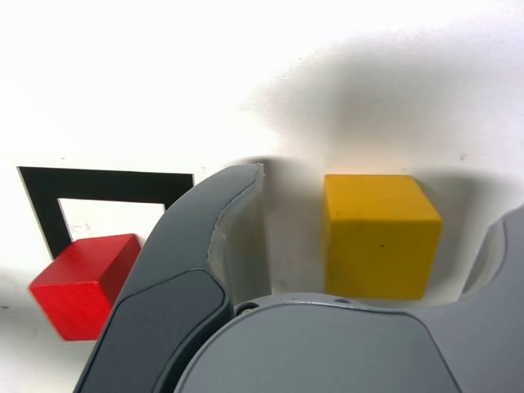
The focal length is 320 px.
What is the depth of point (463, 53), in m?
0.124
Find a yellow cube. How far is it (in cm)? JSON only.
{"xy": [381, 224], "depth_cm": 11.6}
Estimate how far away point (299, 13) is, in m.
0.123
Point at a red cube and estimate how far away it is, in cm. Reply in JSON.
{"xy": [77, 290], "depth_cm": 15.1}
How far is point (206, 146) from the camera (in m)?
0.153
